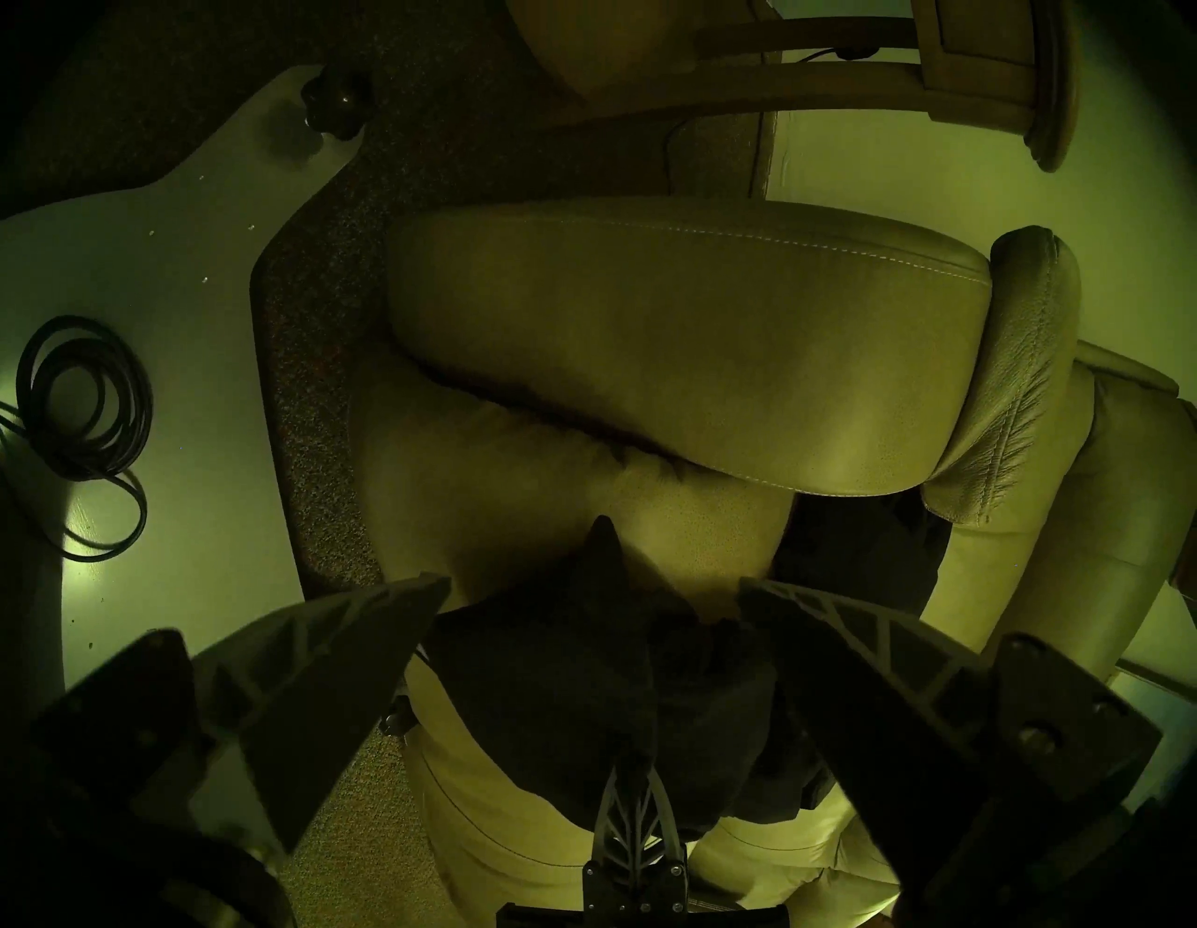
- Do you know how wide the fabric @ (600, 310) is?
- 13.0 centimeters.
